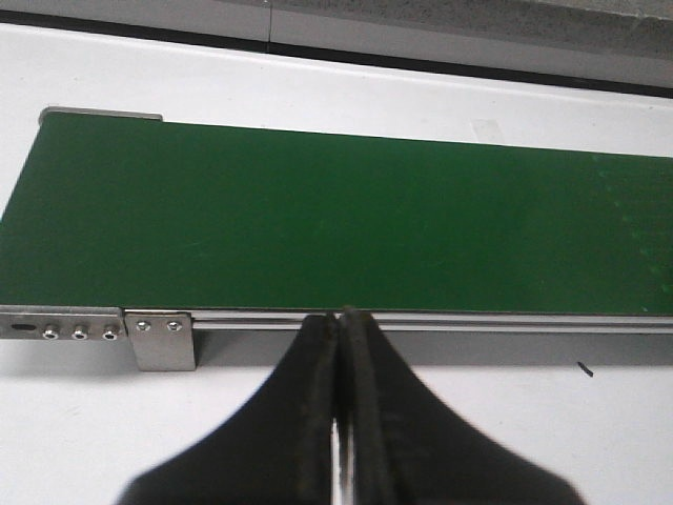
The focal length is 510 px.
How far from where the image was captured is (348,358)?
0.319 feet

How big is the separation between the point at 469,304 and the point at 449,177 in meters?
0.107

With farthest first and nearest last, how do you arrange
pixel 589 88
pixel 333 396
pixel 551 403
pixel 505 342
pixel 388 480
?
pixel 589 88, pixel 505 342, pixel 551 403, pixel 333 396, pixel 388 480

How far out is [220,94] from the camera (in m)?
0.497

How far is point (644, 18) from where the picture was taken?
0.528 m

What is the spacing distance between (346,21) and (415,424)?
52.1 centimetres

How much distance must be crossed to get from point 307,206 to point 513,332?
152mm

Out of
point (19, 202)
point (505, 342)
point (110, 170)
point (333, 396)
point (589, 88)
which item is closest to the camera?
point (333, 396)

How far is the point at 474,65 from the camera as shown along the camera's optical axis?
58.5 centimetres

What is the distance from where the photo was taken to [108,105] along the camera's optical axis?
1.518ft

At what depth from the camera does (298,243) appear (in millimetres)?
315

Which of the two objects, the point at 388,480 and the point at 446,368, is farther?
the point at 446,368

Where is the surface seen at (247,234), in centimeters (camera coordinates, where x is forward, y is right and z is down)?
(31.4, -5.5, 0.3)

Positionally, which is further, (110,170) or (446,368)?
(446,368)

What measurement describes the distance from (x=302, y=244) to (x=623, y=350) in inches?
10.14

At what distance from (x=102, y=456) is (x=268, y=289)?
0.129 m

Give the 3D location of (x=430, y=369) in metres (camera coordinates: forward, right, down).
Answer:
(0.353, 0.064, 0.096)

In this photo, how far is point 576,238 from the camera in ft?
1.164

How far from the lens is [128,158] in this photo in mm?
338

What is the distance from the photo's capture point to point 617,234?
36.3 cm

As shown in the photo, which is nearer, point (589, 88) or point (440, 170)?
point (440, 170)

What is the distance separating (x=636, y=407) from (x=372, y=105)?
344 millimetres

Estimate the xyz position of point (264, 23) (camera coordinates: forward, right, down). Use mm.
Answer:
(534, -75, -212)
